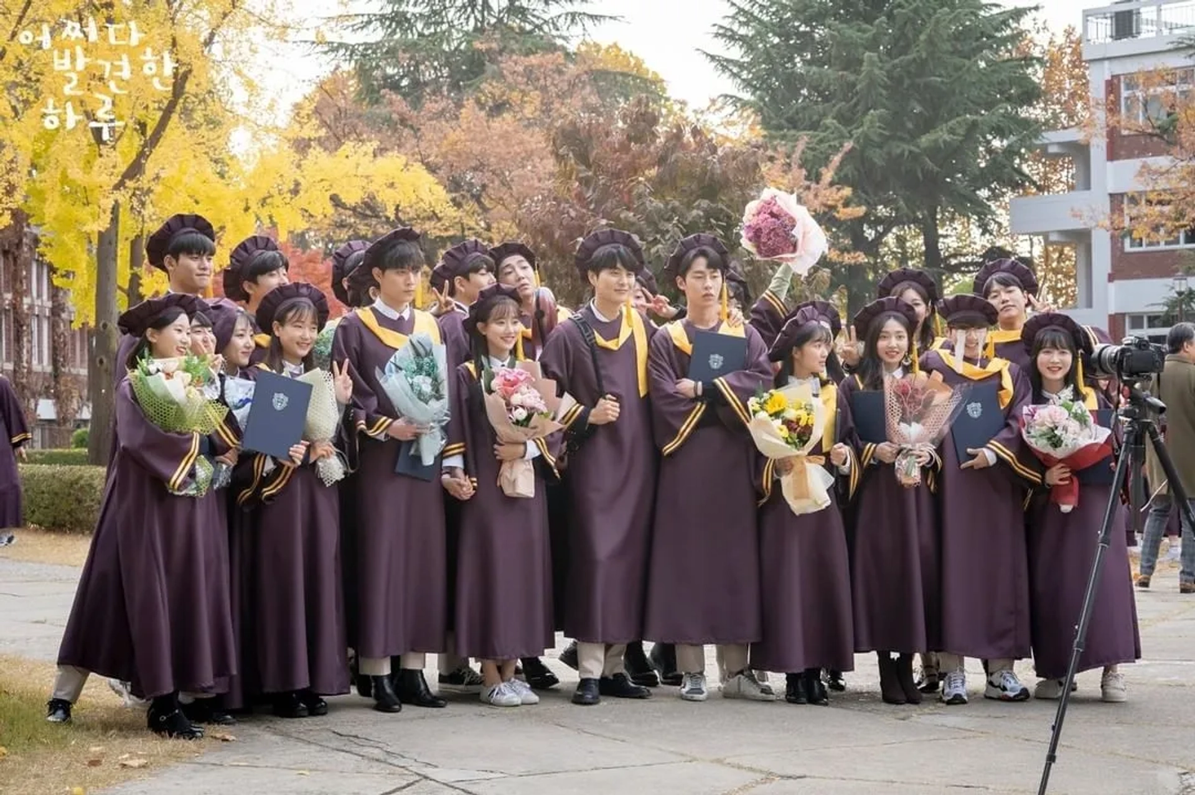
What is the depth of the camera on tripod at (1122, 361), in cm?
660.5
